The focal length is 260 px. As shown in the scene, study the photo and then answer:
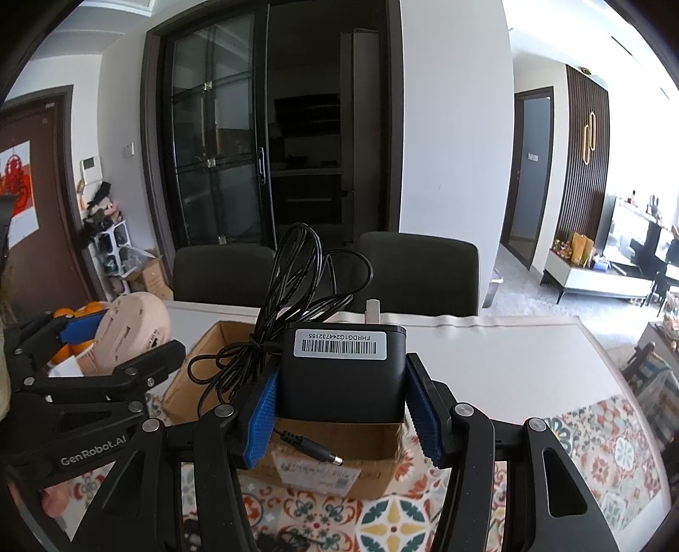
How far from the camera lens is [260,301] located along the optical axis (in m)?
0.642

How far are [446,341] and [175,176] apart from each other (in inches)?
69.31

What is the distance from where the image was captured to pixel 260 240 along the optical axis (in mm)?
1555

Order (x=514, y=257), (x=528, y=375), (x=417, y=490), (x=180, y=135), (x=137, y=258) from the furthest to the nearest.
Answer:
(x=514, y=257) → (x=137, y=258) → (x=180, y=135) → (x=528, y=375) → (x=417, y=490)

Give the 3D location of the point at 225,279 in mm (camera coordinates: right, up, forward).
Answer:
(-314, 34, 650)

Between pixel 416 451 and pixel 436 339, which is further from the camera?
pixel 436 339

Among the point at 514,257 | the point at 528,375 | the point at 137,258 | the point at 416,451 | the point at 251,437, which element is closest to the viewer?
the point at 251,437

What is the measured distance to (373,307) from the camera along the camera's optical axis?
136 millimetres

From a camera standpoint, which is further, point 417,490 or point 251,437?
point 417,490

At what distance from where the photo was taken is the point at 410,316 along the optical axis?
57.1cm

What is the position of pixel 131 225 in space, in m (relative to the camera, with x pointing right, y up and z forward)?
(-1.545, 0.490, 1.395)

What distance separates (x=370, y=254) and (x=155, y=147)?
1.597 metres

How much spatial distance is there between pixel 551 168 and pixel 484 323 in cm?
253.1

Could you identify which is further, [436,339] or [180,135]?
[180,135]

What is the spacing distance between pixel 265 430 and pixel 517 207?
12.675 feet

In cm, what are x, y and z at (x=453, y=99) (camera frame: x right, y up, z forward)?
(53.3, 93.2, 93.0)

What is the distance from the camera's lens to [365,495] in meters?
0.227

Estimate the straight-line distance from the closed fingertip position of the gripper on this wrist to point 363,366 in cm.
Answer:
3.1

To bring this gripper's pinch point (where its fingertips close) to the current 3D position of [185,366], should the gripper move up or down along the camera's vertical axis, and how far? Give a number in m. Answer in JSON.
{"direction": "down", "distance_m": 0.047}

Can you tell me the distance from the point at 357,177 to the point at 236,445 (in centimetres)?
153.0

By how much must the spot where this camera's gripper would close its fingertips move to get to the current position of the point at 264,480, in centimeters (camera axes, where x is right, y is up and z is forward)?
(-9.9, -19.6, 12.4)

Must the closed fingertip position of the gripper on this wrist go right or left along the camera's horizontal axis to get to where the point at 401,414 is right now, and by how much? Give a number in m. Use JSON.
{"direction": "right", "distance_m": 0.022}

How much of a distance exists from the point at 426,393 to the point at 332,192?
3.241 meters

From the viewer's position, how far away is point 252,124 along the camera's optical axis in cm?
116.6

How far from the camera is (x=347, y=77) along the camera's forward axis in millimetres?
1110

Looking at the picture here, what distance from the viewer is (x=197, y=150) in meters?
1.244

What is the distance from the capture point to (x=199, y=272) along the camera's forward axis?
661 millimetres
